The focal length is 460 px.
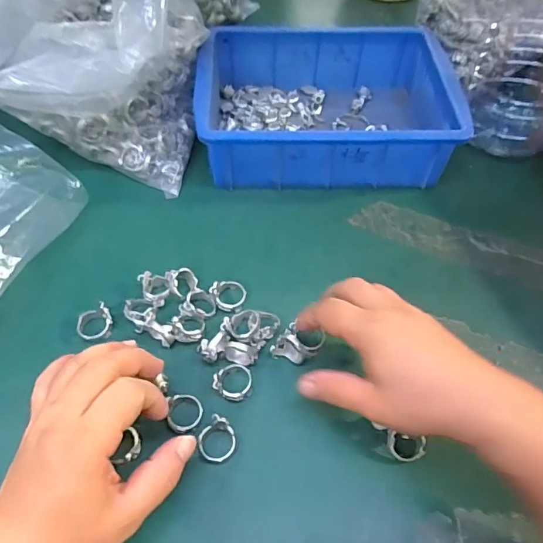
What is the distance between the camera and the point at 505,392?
24.2 centimetres

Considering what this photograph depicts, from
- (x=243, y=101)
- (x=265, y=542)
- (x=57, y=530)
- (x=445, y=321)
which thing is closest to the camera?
(x=57, y=530)

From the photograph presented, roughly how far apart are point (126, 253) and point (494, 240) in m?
0.334

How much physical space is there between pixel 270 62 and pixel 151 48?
184mm

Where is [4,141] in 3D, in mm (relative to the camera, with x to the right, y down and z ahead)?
(-212, -104, 369)

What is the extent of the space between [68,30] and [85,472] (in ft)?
1.122

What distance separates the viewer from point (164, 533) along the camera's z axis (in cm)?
28.6

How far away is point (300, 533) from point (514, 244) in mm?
304

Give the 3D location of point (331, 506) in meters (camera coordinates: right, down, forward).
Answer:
(0.038, 0.151, 0.298)

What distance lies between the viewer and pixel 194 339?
0.352 metres

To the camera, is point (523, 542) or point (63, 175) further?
point (63, 175)

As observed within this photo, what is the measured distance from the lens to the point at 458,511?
0.969 ft

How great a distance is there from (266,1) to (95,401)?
24.95 inches

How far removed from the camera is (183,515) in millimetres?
293

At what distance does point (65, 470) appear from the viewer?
225mm

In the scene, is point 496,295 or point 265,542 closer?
point 265,542

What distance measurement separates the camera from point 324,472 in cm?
30.8

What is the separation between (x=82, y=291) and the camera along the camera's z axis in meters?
0.393

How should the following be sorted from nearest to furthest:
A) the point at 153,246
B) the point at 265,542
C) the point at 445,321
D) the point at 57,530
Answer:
the point at 57,530 < the point at 265,542 < the point at 445,321 < the point at 153,246

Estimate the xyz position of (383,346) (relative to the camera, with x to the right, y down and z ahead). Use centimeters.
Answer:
(6.4, 4.3, 26.5)

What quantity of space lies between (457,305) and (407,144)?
0.148 meters

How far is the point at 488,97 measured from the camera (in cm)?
51.7

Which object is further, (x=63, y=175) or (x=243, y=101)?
(x=243, y=101)
